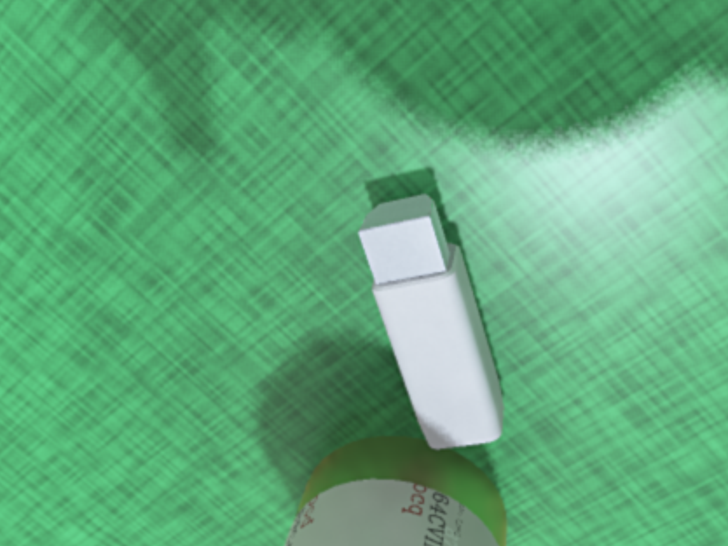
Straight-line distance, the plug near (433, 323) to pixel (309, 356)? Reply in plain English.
About 3.8cm, straight-line.
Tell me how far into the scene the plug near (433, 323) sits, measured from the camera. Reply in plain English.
Estimated at 16.9cm.
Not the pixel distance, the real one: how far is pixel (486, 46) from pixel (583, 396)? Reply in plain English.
roughly 7.7cm
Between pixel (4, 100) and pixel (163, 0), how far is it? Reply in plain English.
Roughly 4.1cm in a straight line.
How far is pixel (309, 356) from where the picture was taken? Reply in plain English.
It's 19.7cm away.
